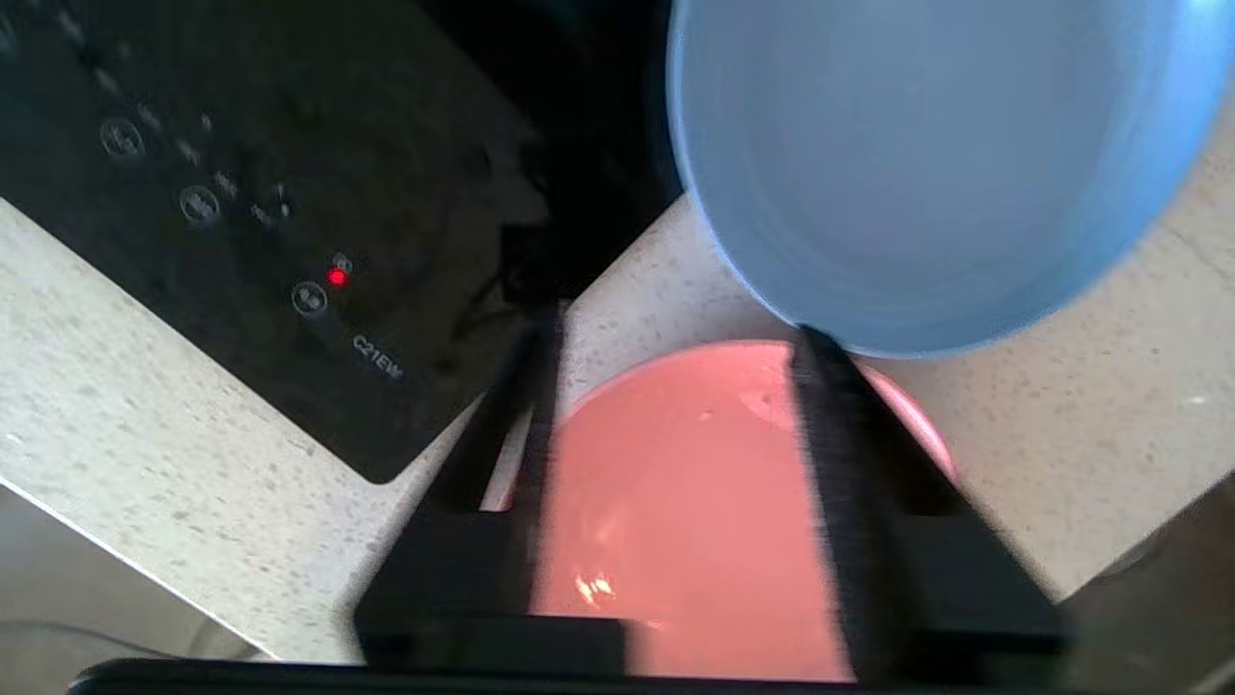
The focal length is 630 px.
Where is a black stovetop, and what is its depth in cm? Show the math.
Location: (349, 175)
Edge pixels: (62, 240), (631, 240)
Apparent size = 631 − 62 = 569 px
Actual size ≈ 20.2 cm
Depth = focal length × actual size ÷ apparent size = 630 × 20.2 ÷ 569 = 22.4 cm
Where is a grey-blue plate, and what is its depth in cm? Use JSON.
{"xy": [937, 148], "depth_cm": 24.0}
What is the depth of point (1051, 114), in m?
0.237
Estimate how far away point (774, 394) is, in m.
0.271
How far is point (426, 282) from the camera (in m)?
0.237
